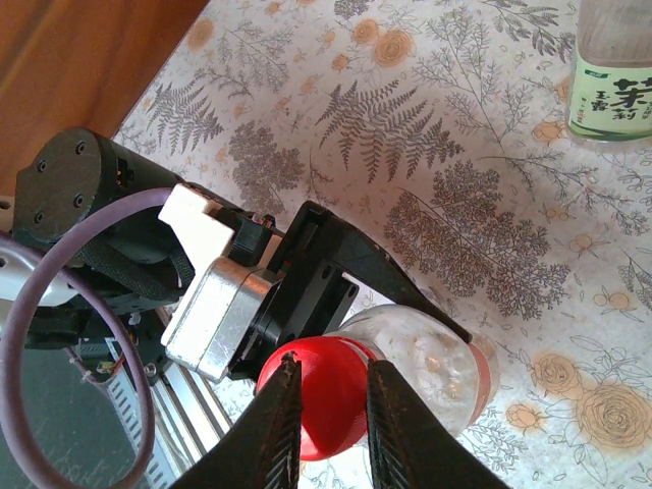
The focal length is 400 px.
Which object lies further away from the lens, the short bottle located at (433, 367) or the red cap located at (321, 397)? the short bottle
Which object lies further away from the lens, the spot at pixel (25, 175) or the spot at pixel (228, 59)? the spot at pixel (228, 59)
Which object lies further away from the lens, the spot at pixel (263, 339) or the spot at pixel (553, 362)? the spot at pixel (553, 362)
